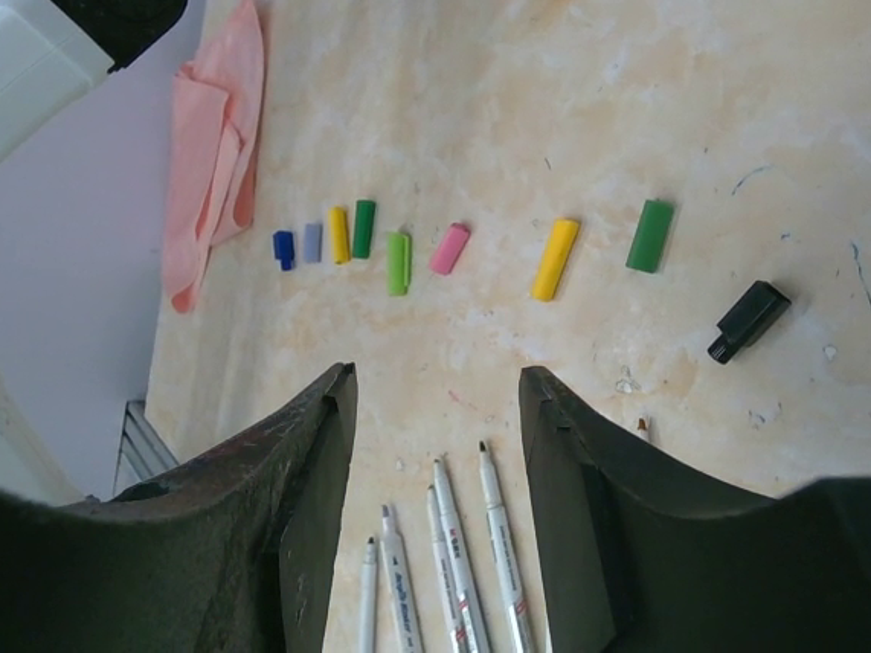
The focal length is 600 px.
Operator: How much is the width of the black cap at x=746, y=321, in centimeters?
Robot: Probably around 1.4 centimeters.
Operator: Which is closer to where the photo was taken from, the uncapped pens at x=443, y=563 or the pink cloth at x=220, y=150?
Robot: The uncapped pens.
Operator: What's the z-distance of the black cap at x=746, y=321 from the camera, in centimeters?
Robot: It's 22.0 centimeters away.
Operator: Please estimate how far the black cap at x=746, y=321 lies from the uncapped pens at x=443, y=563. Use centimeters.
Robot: About 21.4 centimeters.
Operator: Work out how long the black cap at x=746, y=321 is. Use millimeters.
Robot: That's around 34 millimeters.
